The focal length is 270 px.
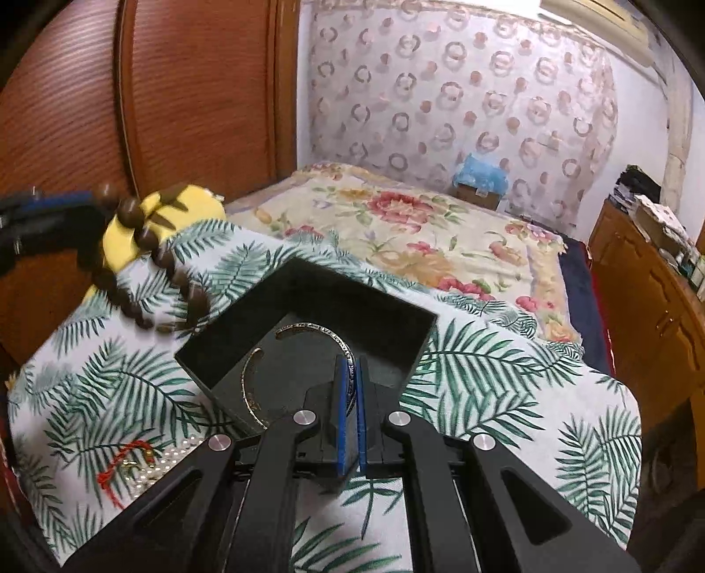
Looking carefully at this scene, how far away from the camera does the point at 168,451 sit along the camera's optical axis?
0.474ft

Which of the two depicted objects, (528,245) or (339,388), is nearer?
(339,388)

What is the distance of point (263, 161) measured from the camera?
44.73 inches

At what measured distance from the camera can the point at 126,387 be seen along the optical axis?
0.575ft

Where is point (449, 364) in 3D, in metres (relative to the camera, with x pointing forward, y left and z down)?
(0.216, -0.084, 0.057)

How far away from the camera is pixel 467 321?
0.246m

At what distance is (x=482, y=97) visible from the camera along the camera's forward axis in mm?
1287

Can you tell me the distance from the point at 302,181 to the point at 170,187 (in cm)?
68.3

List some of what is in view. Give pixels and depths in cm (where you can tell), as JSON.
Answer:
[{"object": "red cord", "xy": [119, 459]}, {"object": "black box", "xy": [207, 375], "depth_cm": 17.7}, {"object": "thin silver open bangle", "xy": [309, 326]}, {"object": "flowered bed", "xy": [419, 229], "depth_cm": 95.5}, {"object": "beads", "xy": [146, 240], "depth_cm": 8.0}]

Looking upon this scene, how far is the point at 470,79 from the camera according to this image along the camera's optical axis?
4.043 ft

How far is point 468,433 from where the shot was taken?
0.170 metres

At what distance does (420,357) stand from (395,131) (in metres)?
2.010

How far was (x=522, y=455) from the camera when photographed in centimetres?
15.1

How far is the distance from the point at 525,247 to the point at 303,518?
3.756 ft

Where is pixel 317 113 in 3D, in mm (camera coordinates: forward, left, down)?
(1826, 274, -1485)

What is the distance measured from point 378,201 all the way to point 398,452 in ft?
3.721

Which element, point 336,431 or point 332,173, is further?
point 332,173

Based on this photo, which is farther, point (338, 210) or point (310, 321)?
point (338, 210)
